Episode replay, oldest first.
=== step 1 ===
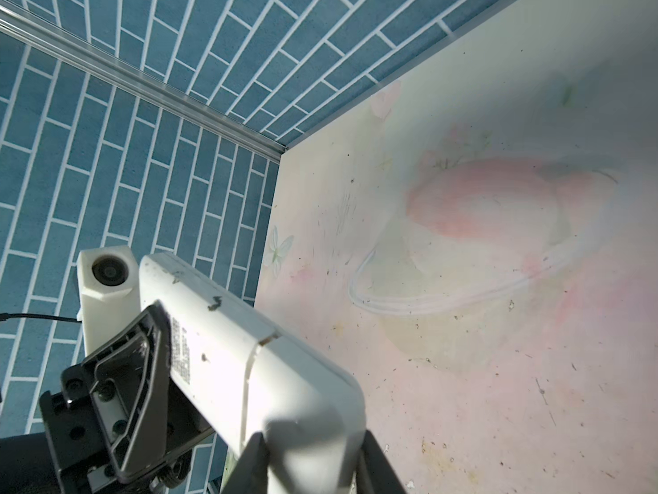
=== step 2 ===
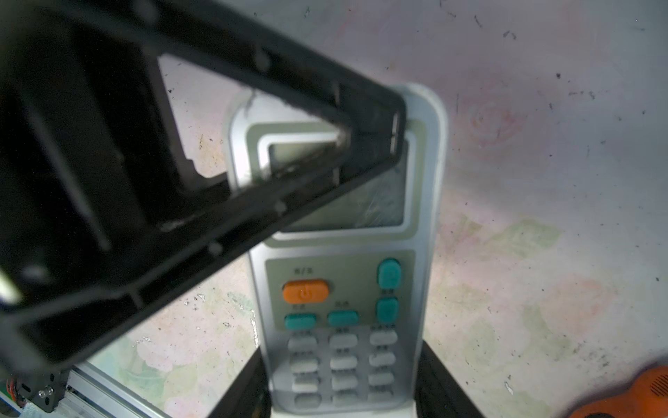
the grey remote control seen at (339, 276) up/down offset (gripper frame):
4.1cm up
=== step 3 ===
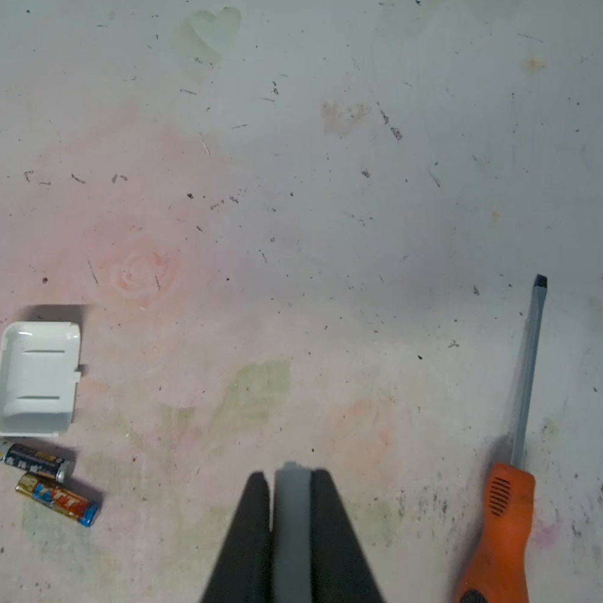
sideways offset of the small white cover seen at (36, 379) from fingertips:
13.3cm to the left
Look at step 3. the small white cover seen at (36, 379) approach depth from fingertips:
11.0cm
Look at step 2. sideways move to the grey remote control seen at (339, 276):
0.1cm to the right
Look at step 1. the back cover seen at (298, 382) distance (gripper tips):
2.5cm
